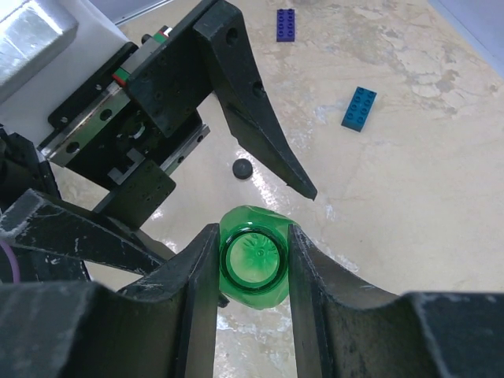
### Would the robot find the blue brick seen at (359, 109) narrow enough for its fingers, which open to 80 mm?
Yes.

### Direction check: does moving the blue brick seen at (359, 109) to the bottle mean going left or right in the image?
Left.

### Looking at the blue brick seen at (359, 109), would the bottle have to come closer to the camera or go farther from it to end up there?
Farther.

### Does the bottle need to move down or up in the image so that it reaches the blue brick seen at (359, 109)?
Up.

